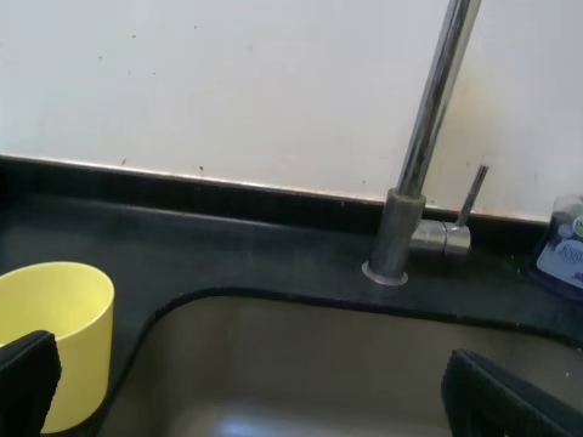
If I tell a helper to swap the faucet at x=407, y=232 with the yellow cup at x=51, y=296, in which direction would they carry the faucet at x=407, y=232 across the image, left or right? -> left
Switching sharp focus from the faucet at x=407, y=232 to the yellow cup at x=51, y=296, should the focus distance move farther or nearer? -> nearer
If every pixel's x is replaced by the image width minus x, which side of the faucet at x=407, y=232 does the yellow cup at x=51, y=296 land on, right or left? -> right
Is the sign of range_to(the faucet at x=407, y=232) minus range_to(the yellow cup at x=51, y=296) negative or positive? -> positive
